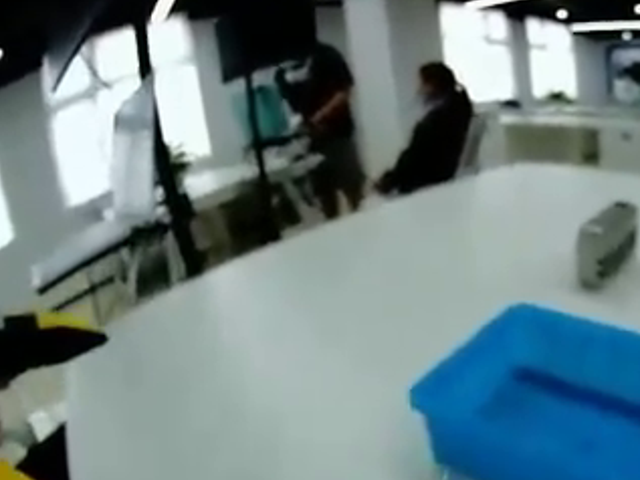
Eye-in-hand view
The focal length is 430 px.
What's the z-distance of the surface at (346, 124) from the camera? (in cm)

about 251.6cm

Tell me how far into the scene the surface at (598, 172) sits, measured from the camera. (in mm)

about 896mm

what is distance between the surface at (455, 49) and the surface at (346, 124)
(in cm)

about 297.3cm

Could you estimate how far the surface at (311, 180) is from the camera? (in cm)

about 256.0cm

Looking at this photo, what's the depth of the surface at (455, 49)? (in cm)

about 462.1cm

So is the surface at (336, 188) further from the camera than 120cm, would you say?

yes

